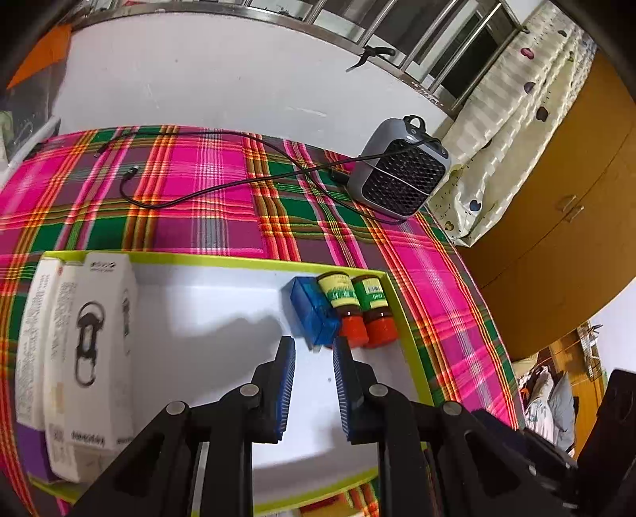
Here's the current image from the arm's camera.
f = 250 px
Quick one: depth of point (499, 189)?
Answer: Point (499, 189) sits about 590 millimetres away.
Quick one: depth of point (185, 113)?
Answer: Point (185, 113) sits about 376 millimetres away.
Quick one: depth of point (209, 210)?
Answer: Point (209, 210) sits about 208 millimetres away.
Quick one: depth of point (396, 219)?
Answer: Point (396, 219) sits about 352 millimetres away.
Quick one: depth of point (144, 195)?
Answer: Point (144, 195) sits about 184 millimetres away.
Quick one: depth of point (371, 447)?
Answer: Point (371, 447) sits about 148 millimetres away.
